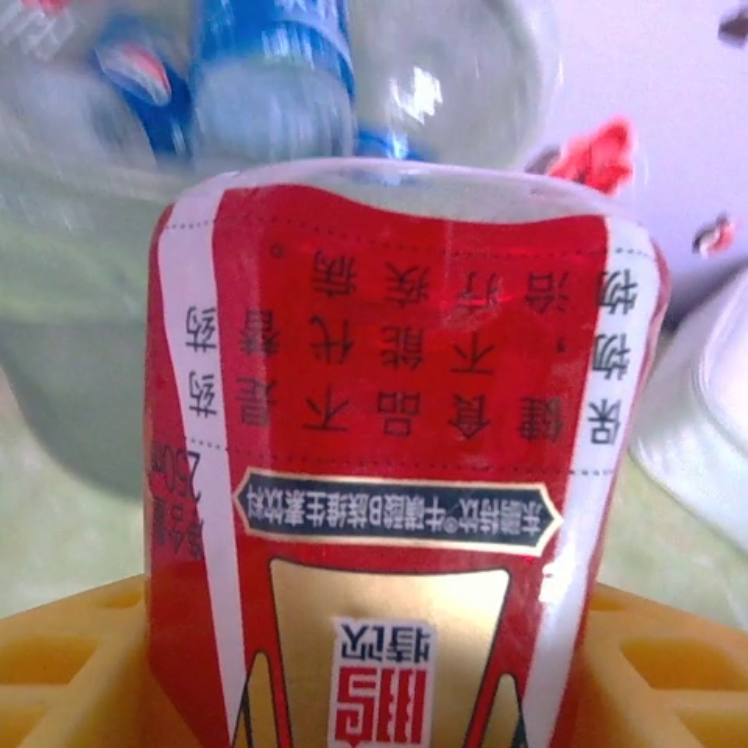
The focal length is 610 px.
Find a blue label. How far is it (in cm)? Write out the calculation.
Pixel: (278, 30)
Edge pixels: (194, 48), (348, 48)
Span in pixels = 348 - 194 = 154 px
Real span ≈ 5.6 cm
Distance = focal length × real span / span in pixels = 610 × 5.6 / 154 = 22.2 cm
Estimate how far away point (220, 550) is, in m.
0.06
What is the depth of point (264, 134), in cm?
21.7
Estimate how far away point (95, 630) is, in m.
0.07
